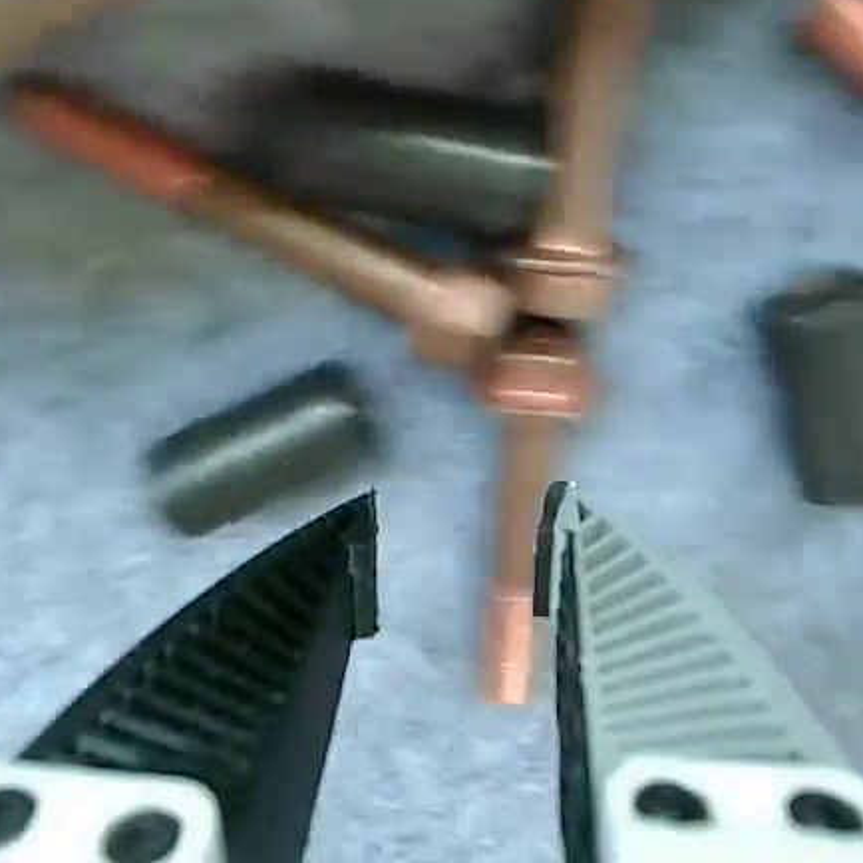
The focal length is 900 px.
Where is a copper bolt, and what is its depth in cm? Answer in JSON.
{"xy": [454, 311], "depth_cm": 11.7}
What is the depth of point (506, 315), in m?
0.119
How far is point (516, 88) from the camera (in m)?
0.118
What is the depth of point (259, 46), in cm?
11.5
